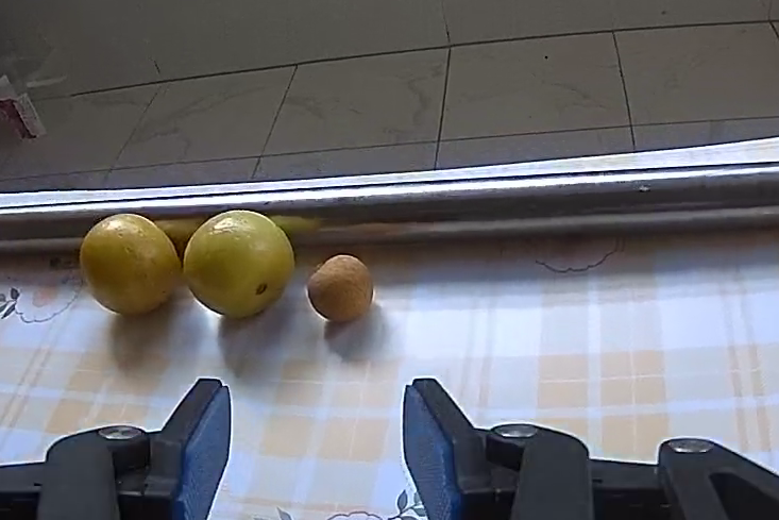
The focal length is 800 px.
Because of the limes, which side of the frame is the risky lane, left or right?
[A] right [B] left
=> B
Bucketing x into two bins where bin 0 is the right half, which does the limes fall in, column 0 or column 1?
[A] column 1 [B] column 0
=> A
